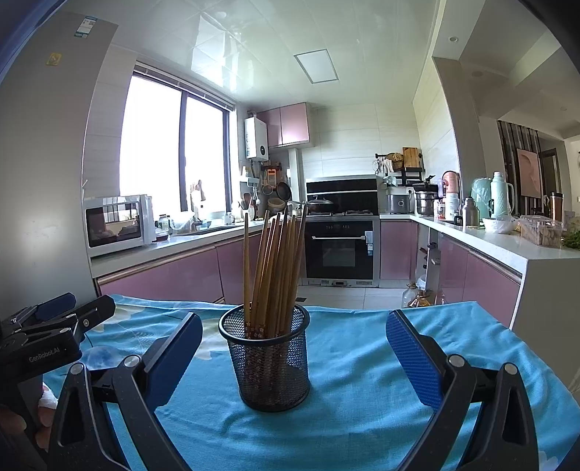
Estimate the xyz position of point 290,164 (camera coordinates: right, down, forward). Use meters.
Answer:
(-0.001, -0.943, 2.892)

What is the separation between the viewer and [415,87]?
184.4 centimetres

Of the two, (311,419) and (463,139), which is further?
(463,139)

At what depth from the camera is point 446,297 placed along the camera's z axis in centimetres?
93.0

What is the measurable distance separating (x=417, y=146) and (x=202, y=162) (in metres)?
2.499

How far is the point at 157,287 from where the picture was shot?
80.7cm

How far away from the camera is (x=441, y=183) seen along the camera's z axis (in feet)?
5.013

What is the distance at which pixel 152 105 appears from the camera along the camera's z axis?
1.352 metres

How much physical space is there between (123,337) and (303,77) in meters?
2.476

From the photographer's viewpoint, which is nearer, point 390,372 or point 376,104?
point 390,372

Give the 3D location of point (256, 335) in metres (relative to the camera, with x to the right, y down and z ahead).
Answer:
(-0.035, 0.105, 0.218)

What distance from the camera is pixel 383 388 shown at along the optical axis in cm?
18.9

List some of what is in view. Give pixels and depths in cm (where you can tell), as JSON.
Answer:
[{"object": "blue flowered tablecloth", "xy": [357, 383], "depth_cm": 20.6}, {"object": "black mesh cup", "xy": [271, 359]}]

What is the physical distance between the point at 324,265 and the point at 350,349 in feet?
7.165

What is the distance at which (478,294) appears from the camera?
0.560 m

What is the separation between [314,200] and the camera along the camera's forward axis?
2.592m

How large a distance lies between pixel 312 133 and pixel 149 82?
207.5cm

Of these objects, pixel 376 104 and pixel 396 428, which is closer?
pixel 396 428
